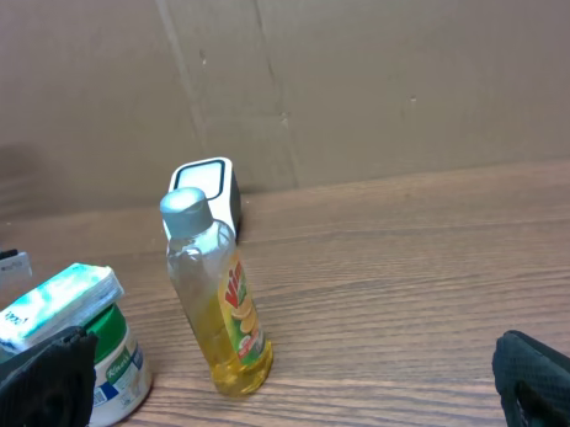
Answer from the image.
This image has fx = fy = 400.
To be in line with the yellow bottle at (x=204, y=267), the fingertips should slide 7 cm to the left.
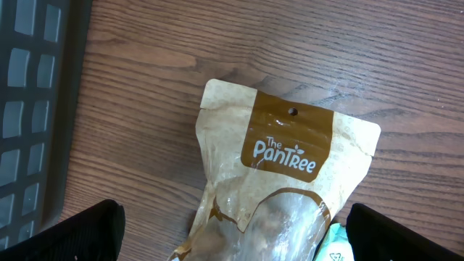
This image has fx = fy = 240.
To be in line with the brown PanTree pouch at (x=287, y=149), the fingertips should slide 4 cm to the right.
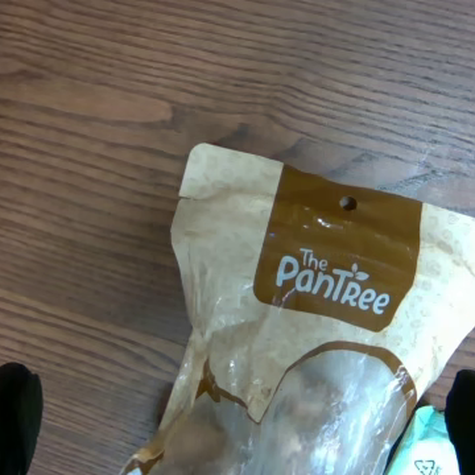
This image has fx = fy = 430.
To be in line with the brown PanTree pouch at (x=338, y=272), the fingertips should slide 4 cm to the right.
